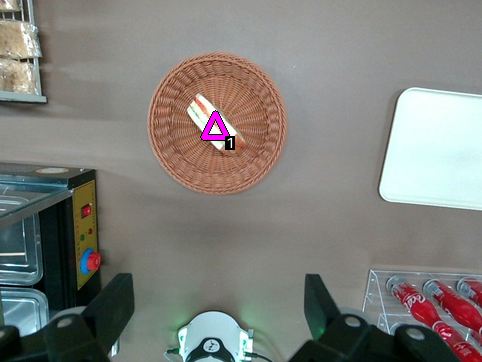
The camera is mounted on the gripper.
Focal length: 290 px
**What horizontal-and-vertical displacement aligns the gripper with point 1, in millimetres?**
left: 38; up: 98

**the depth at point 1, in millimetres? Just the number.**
563

